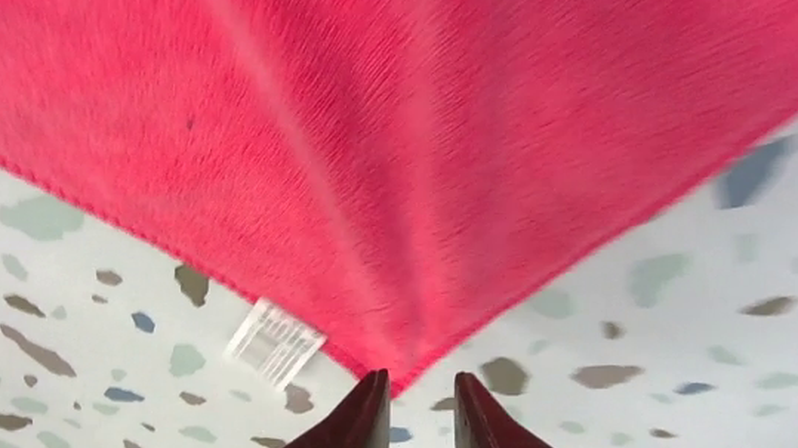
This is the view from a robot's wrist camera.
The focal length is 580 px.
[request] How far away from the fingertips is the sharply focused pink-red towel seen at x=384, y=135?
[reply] approximately 0.061 m
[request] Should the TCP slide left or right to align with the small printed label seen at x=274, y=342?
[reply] left
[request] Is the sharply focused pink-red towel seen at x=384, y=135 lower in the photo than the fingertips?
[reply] no
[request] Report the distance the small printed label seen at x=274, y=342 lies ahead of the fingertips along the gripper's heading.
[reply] approximately 0.038 m
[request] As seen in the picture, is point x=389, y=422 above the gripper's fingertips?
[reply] no
